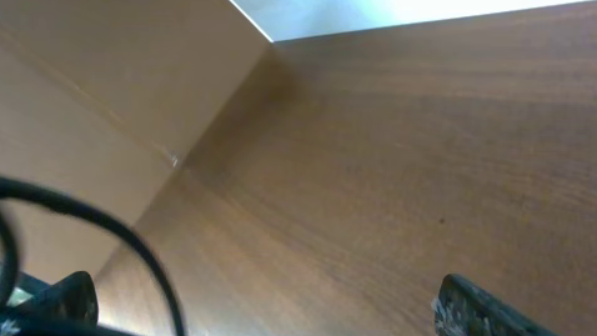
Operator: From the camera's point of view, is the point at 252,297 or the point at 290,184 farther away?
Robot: the point at 290,184
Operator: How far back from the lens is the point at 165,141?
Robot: 100.1 cm
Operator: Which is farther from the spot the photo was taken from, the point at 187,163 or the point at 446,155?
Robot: the point at 187,163
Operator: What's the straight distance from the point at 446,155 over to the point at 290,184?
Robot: 25.6 cm
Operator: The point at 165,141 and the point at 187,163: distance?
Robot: 7.8 cm
